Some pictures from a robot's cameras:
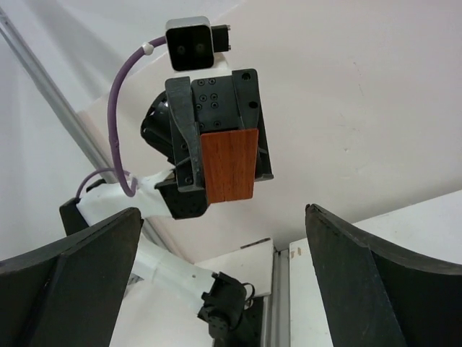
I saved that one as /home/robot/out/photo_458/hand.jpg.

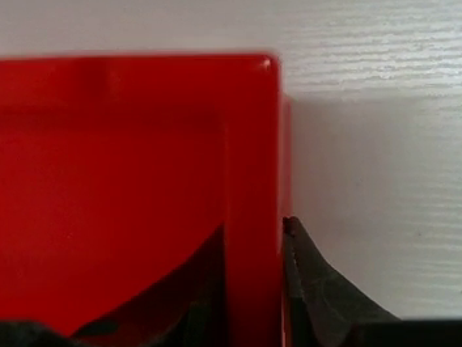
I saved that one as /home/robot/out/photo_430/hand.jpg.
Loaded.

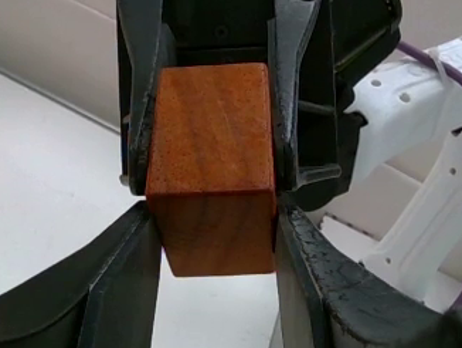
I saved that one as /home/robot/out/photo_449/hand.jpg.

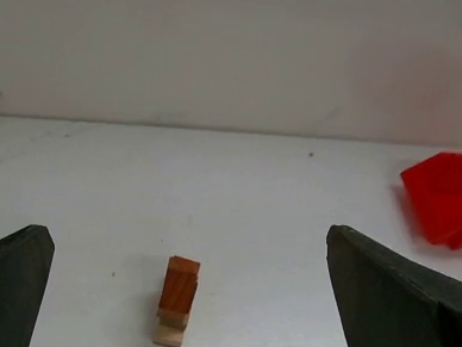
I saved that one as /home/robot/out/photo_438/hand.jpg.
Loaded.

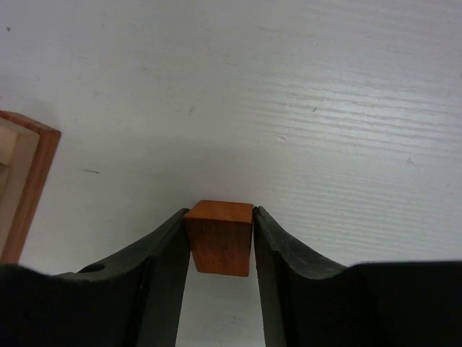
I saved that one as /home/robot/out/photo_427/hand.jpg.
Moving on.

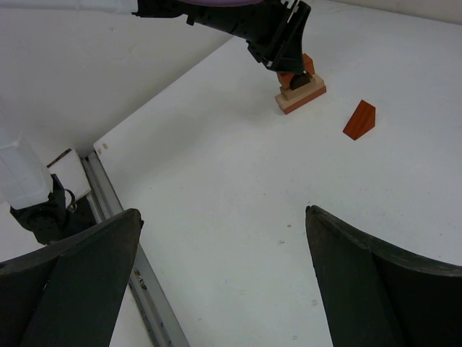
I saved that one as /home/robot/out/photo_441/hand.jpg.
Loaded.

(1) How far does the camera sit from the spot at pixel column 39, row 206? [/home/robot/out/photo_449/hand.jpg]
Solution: 693 mm
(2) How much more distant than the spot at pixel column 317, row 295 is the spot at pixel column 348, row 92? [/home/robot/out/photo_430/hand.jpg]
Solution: 82 mm
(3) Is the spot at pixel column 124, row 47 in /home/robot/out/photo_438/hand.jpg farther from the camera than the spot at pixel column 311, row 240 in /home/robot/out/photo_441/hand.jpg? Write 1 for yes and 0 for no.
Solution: 1
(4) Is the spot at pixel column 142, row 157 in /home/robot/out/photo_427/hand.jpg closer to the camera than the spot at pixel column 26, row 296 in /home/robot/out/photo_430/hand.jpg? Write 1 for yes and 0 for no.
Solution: 1
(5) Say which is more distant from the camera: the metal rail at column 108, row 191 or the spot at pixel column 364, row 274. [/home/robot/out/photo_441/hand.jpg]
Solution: The metal rail at column 108, row 191
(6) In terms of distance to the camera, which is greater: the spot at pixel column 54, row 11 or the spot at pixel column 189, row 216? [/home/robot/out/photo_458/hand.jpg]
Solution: The spot at pixel column 54, row 11
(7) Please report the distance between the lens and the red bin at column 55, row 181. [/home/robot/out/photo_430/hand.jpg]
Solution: 185 mm
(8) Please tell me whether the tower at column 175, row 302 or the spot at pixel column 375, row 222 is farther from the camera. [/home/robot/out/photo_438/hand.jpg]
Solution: The spot at pixel column 375, row 222
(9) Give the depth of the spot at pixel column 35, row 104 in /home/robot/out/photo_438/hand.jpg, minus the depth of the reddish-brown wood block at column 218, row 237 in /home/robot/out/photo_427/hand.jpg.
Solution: 516 mm
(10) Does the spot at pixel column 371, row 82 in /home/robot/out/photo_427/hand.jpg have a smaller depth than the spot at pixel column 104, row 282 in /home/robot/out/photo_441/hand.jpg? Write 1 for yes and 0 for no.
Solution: 0
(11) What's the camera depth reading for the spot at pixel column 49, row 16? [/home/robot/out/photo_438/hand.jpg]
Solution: 548 mm
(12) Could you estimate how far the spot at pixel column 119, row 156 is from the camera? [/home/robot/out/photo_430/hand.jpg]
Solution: 180 mm
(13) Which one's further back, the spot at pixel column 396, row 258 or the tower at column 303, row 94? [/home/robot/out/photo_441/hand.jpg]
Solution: The tower at column 303, row 94
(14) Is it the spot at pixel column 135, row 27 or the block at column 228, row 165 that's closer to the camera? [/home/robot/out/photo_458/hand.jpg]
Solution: The block at column 228, row 165
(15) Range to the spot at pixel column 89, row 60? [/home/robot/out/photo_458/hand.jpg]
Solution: 731 mm
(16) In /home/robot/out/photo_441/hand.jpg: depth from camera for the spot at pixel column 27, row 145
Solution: 400 mm
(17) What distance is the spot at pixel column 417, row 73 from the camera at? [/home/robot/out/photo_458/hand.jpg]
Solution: 558 mm
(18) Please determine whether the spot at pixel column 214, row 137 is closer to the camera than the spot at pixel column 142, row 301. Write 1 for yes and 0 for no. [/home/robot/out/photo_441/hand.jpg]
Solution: 0
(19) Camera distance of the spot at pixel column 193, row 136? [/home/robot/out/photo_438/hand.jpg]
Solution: 710 mm
